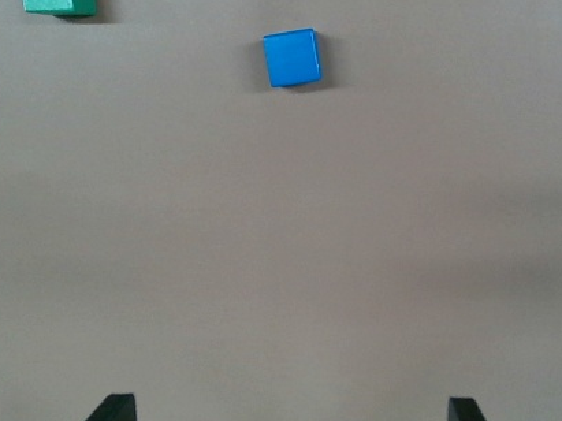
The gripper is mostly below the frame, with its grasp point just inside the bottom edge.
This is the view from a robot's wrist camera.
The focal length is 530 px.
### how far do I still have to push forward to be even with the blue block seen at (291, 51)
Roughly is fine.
roughly 0.36 metres

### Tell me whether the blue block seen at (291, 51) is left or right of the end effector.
left

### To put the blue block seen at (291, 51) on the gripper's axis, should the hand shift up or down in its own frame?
up

